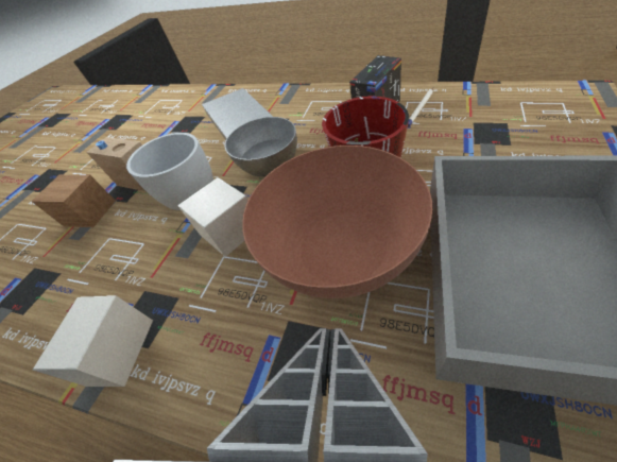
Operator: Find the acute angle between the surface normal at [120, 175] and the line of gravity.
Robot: roughly 90°
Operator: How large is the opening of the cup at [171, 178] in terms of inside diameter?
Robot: roughly 8 cm
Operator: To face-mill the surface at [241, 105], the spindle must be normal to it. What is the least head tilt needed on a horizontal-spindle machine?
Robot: roughly 90°
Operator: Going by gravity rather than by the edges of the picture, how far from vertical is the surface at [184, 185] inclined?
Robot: roughly 4°
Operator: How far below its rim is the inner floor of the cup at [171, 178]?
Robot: roughly 7 cm
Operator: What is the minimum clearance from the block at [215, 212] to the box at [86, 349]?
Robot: roughly 9 cm
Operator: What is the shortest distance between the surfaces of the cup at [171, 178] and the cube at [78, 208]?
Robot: roughly 7 cm
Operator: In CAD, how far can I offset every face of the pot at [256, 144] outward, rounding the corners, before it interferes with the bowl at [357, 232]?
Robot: roughly 7 cm
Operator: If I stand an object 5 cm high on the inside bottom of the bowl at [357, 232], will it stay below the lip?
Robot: yep
